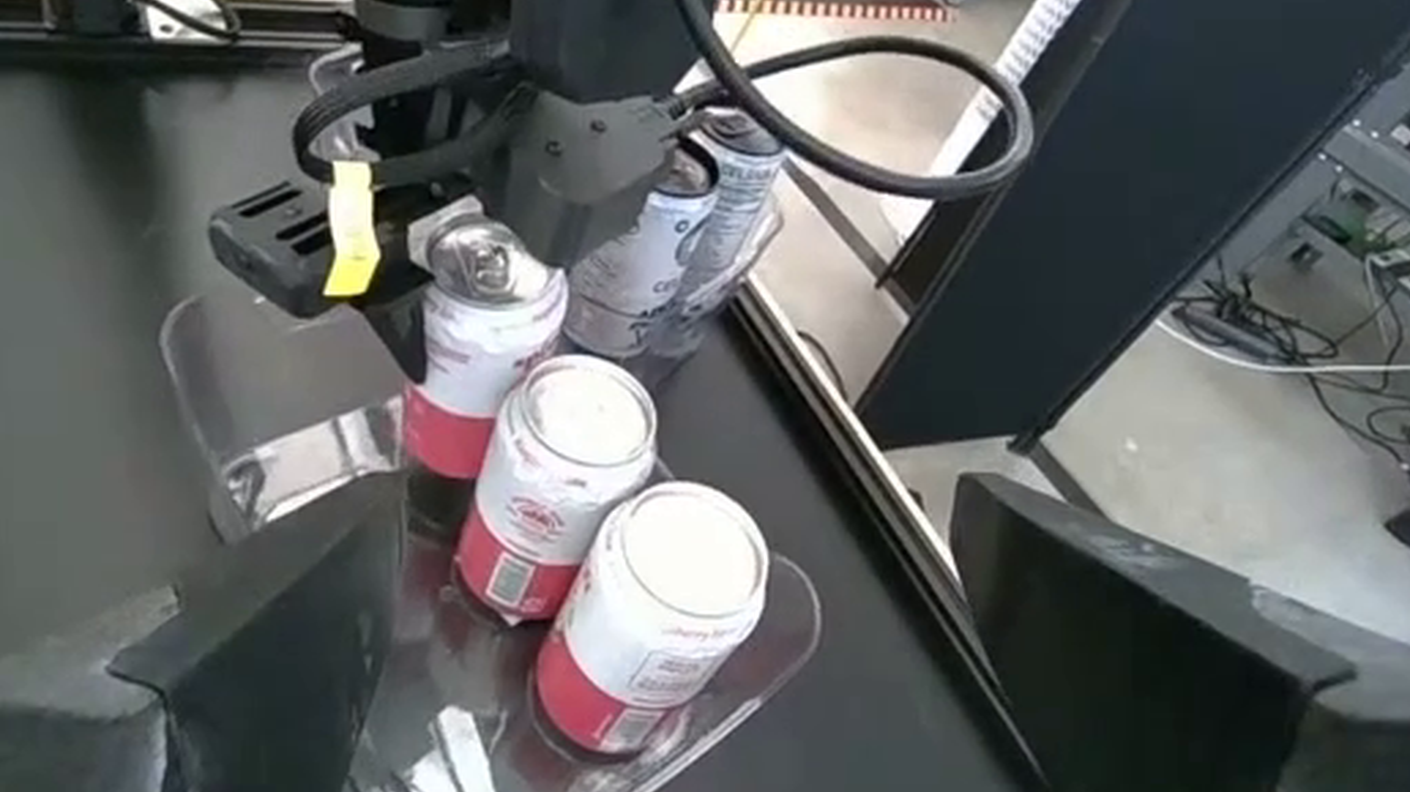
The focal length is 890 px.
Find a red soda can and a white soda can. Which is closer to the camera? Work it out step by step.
Red soda can: pixel (493, 299), depth ≈ 35.1 cm
White soda can: pixel (665, 607), depth ≈ 29.9 cm
Depths: 29.9 < 35.1
Answer: white soda can
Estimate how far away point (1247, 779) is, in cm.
6.2
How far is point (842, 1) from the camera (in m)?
3.37
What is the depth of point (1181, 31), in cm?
114.0
